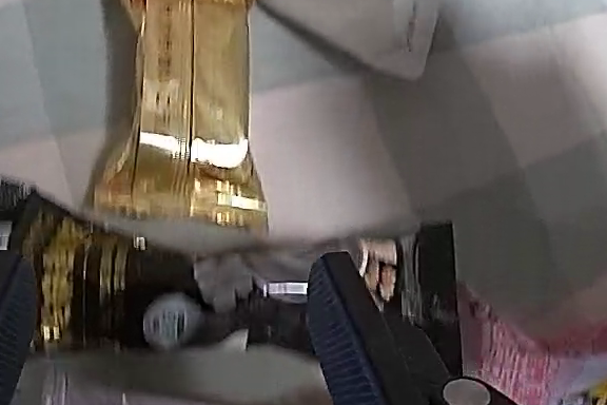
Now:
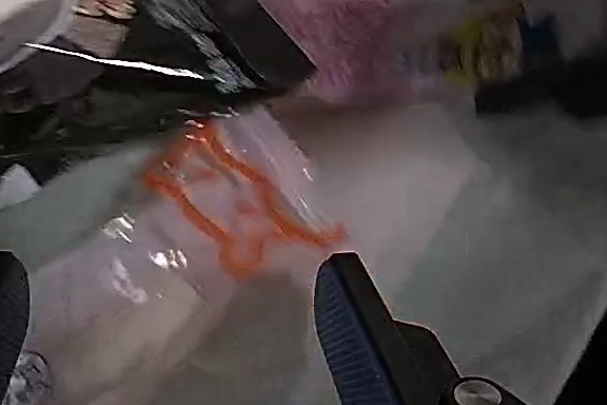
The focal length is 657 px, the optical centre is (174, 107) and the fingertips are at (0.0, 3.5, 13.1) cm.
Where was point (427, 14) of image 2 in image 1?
[582, 375]
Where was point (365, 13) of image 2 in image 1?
[540, 370]
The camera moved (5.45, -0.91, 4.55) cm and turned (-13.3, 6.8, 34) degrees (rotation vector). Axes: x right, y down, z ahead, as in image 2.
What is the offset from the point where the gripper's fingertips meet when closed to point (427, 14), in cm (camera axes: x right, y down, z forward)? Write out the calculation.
Match in image 1: (582, 375)
Lens distortion: too large to triangulate
Depth ~ 15.8 cm
Right of the camera ~ 6.5 cm
Down from the camera ~ -2.4 cm
Offset = (right, down, depth) - fingertips = (6.5, -2.4, 15.8) - (0.0, 3.5, 13.1) = (6.5, -5.9, 2.7) cm
Is that point where the fingertips would close? no
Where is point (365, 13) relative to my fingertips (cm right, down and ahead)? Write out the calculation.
Match in image 1: (540, 370)
Lens distortion: too large to triangulate
Depth ~ 16.2 cm
Right of the camera ~ 4.9 cm
Down from the camera ~ -2.4 cm
Offset = (right, down, depth) - fingertips = (4.9, -2.4, 16.2) - (0.0, 3.5, 13.1) = (4.9, -5.9, 3.1) cm
Is that point where the fingertips would close? no
